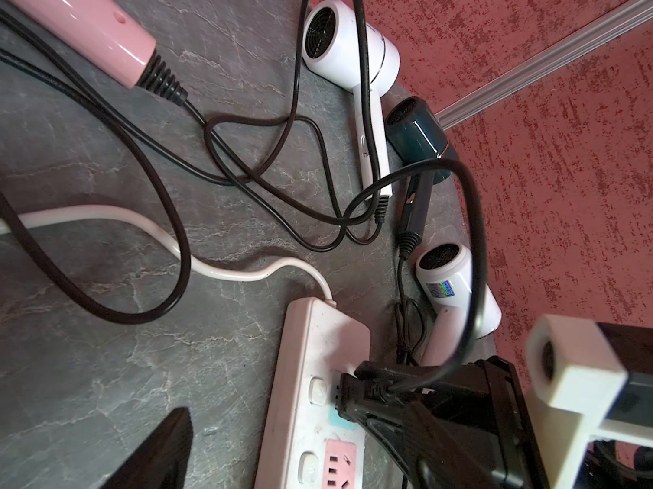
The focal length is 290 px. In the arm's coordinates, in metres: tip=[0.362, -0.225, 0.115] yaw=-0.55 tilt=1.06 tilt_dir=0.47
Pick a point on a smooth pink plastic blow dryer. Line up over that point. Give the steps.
Smooth pink plastic blow dryer: at (85, 20)
Where the gripper would land: (173, 400)
Error right in the image ≈ -0.085 m
Error up in the image ≈ 0.171 m
Image right, in the arm's axes = (cos(yaw), sin(yaw)) = (cos(-0.55), sin(-0.55)) = (0.853, -0.523)
Image up, in the arm's axes = (-sin(yaw), cos(yaw)) = (0.523, 0.853)
Move = error right * image right + error up * image up = -0.085 * (0.853, -0.523) + 0.171 * (0.523, 0.853) = (0.017, 0.190) m
Target = tip + move = (0.362, -0.225) + (0.017, 0.190) = (0.379, -0.035) m
Length of the move = sqrt(0.017^2 + 0.190^2) = 0.191 m
Lined up before moving (within 0.02 m)? 0.191 >= 0.02, so no
